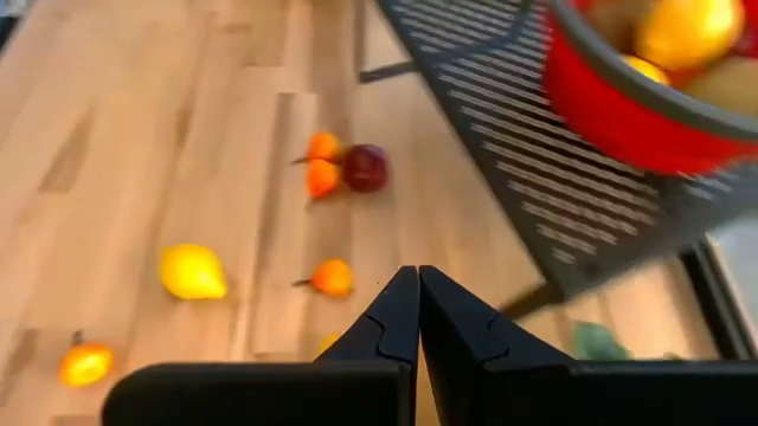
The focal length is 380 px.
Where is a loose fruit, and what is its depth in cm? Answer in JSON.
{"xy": [332, 277], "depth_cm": 32.0}
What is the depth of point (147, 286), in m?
0.33
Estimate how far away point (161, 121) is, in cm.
40.5
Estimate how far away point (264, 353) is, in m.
0.31
